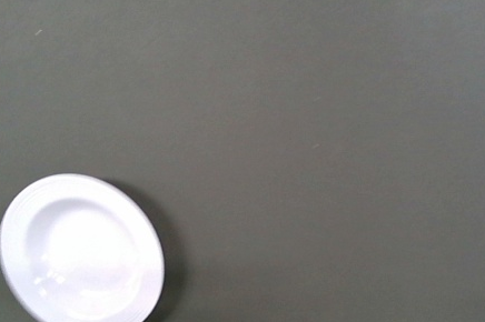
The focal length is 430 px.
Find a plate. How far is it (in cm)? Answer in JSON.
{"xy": [81, 258], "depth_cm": 56.9}
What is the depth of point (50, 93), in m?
0.526
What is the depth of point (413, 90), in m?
0.467
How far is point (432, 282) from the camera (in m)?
0.518
